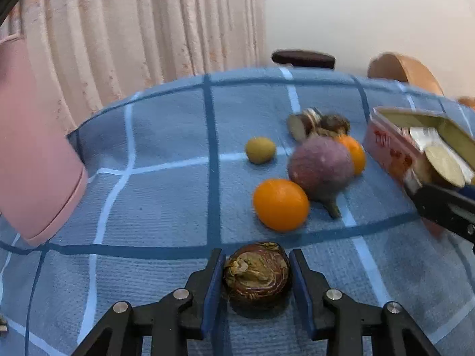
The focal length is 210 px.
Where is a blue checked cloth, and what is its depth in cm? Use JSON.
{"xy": [158, 205], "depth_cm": 16.8}
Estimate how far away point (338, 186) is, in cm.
13.8
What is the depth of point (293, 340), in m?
0.096
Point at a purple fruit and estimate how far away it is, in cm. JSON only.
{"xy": [320, 168], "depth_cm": 13.3}
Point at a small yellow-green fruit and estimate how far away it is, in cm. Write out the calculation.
Location: (260, 150)
Opposite edges: (245, 150), (276, 150)
Apparent span = 276 − 245 = 31 px
Actual span ≈ 3.0 cm
Depth = focal length × actual span / apparent span = 210 × 3.0 / 31 = 20.3 cm
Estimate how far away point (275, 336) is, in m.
0.098
